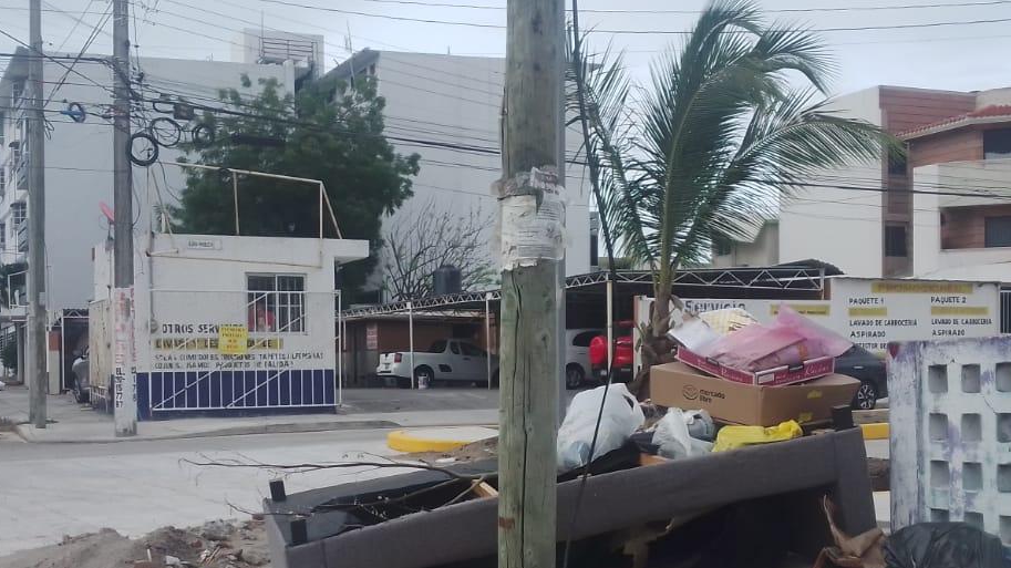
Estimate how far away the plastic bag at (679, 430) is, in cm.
699.2
